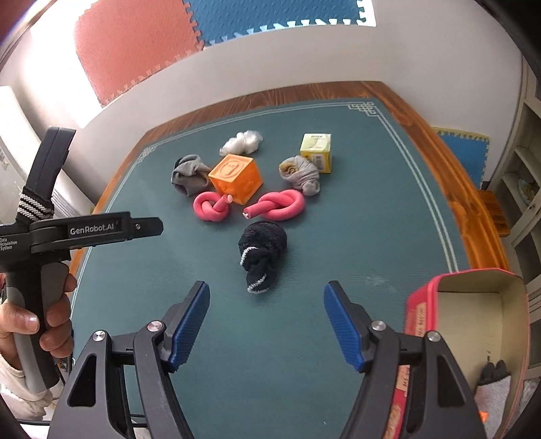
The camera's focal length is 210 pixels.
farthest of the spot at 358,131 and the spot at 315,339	The spot at 358,131.
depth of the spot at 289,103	497 mm.
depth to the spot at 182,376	199 mm.
